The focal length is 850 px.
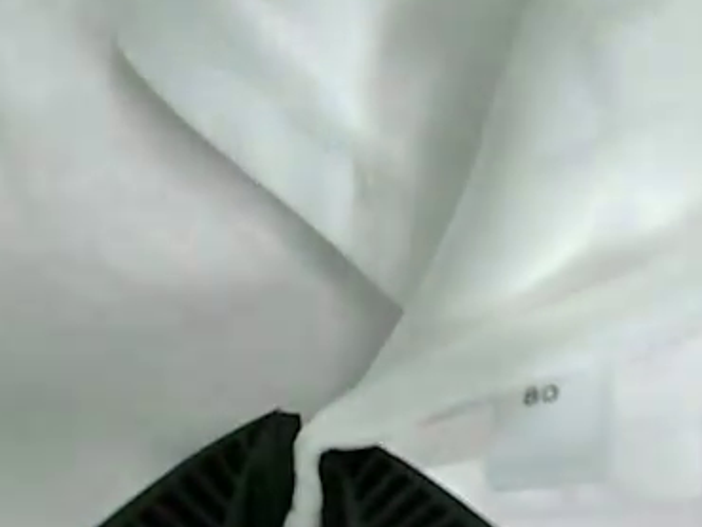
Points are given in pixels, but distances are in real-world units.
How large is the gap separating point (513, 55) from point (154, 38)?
0.054 meters

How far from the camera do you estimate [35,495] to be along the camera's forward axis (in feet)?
0.518

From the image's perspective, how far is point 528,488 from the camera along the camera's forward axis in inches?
6.04

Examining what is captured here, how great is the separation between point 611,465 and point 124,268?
9.2cm

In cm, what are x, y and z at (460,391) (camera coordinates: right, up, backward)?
(1.8, -2.1, -14.0)

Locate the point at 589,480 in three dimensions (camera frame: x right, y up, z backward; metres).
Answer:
(0.043, -0.039, -0.154)

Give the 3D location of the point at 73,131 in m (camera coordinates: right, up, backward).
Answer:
(-0.043, 0.020, -0.135)

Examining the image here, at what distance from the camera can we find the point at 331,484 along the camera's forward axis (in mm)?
122

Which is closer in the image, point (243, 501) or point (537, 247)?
point (243, 501)

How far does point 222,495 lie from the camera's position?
11.3 cm

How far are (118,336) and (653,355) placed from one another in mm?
90

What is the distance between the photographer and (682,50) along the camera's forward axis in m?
0.129

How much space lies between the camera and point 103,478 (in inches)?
6.17

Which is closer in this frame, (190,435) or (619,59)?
(619,59)

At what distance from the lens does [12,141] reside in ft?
0.445

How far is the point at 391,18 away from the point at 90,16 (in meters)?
0.044

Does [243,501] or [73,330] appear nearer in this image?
[243,501]

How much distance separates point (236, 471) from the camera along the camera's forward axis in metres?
0.120

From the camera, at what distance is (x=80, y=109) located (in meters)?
0.134

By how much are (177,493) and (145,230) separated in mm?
48

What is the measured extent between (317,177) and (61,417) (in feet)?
0.211
